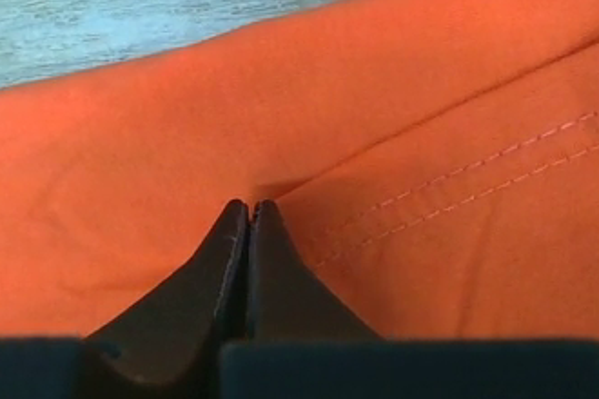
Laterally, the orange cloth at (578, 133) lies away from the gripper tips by 64 mm right.
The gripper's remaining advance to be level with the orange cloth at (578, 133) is 6 mm.
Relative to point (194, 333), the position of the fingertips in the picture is higher.
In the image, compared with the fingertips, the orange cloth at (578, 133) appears higher.
